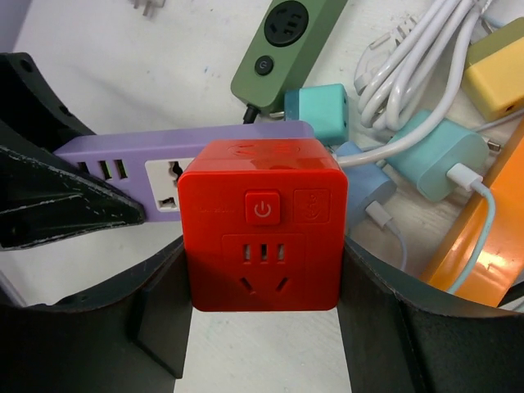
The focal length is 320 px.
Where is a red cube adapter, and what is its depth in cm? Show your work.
Location: (262, 237)
Opposite edges: (182, 226), (345, 224)
Size in pixels = √((345 − 182)² + (226 − 224)²) = 163 px
Real size ≈ 5.8 cm
Distance = focal length × real size / size in pixels = 320 × 5.8 / 163 = 11.4 cm
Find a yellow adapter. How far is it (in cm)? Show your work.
Location: (499, 70)
Opposite edges: (492, 33), (492, 120)
Size in pixels = 120 − 33 = 87 px
Real size ≈ 5.1 cm
Distance = focal length × real size / size in pixels = 320 × 5.1 / 87 = 18.8 cm
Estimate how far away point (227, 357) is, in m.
0.28
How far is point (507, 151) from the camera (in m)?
0.17
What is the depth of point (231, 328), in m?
0.28
